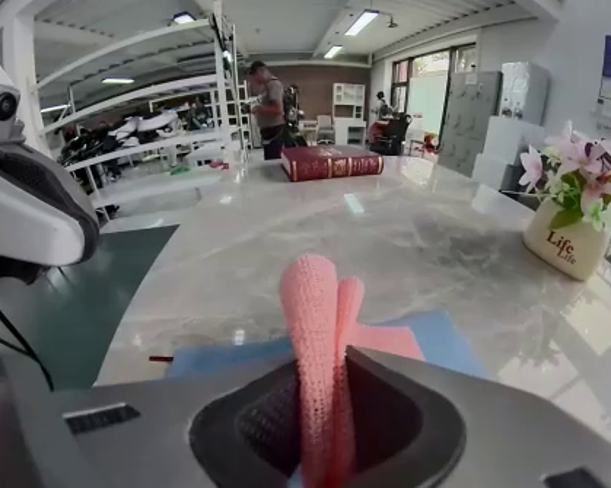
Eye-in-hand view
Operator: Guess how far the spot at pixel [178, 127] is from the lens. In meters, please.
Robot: about 1.793 m
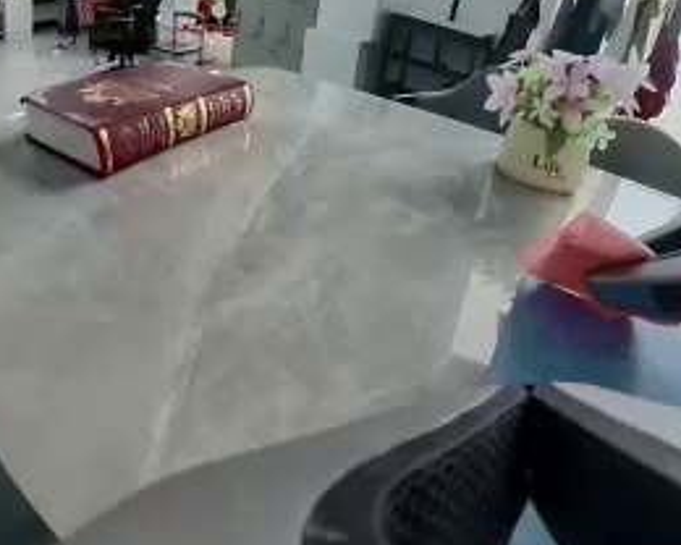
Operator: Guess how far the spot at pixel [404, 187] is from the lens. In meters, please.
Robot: about 0.419 m
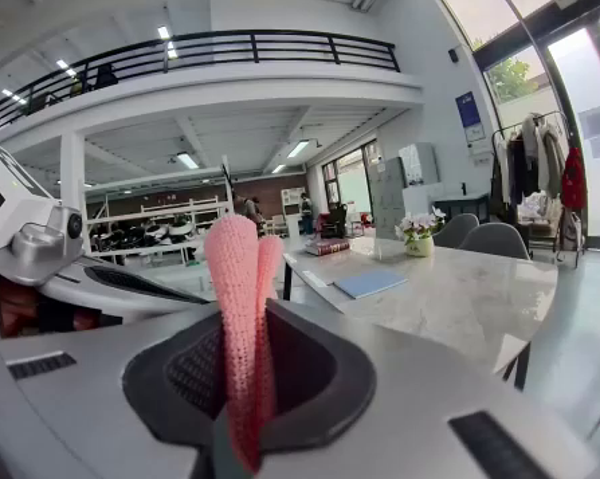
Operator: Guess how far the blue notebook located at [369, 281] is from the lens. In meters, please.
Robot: about 0.729 m
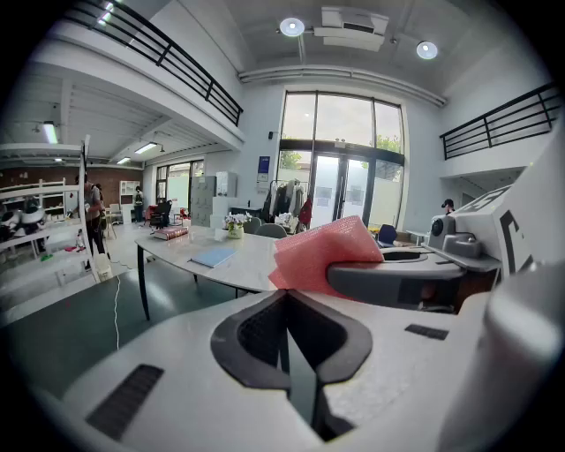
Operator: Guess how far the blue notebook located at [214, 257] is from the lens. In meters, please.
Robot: about 0.626 m
